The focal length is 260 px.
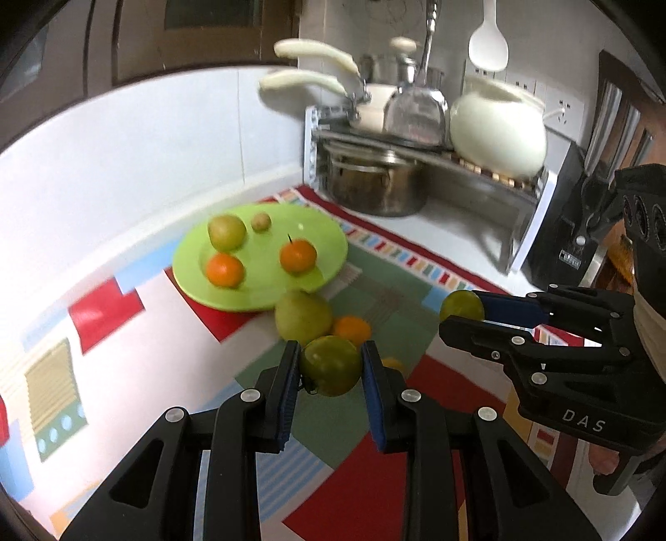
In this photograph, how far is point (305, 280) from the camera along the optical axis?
27.2cm

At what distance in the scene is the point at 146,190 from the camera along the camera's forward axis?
0.26 meters

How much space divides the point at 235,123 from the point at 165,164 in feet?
0.41

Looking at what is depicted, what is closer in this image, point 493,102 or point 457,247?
point 493,102

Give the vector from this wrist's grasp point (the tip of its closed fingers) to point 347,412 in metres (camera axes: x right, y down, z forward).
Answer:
(0.014, 0.066, 0.049)

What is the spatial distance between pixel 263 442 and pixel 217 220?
0.28 meters

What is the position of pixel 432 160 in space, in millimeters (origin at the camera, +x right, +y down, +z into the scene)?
(140, -167, 303)

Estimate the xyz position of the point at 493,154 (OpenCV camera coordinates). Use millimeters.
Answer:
(206, -161, 245)

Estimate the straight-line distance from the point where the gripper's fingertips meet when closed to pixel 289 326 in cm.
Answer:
7.7

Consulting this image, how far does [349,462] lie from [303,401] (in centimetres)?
6.1

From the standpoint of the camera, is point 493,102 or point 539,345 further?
point 493,102

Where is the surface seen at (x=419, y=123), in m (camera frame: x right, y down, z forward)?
(0.125, -0.222, 0.293)

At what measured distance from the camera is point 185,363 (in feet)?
0.65

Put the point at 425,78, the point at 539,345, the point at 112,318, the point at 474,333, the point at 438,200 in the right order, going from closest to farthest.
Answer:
the point at 539,345
the point at 474,333
the point at 112,318
the point at 425,78
the point at 438,200

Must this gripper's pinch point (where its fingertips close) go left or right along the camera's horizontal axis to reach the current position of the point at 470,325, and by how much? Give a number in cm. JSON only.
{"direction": "right", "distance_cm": 7.5}

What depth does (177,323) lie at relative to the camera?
0.23m

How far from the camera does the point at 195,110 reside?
25.3 cm

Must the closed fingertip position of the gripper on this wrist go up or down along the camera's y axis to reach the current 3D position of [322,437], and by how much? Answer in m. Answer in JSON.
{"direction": "down", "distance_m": 0.080}

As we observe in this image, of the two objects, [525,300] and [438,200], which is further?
[438,200]

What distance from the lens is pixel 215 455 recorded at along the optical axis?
0.165 ft

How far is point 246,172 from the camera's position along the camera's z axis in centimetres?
38.0

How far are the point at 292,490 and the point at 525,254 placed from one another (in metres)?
0.37

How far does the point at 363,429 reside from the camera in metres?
0.17

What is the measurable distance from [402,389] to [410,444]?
1.03 inches

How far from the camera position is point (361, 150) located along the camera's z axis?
33.9 cm

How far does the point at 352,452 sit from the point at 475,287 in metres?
0.25

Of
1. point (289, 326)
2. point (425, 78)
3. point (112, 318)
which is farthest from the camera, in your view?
point (425, 78)
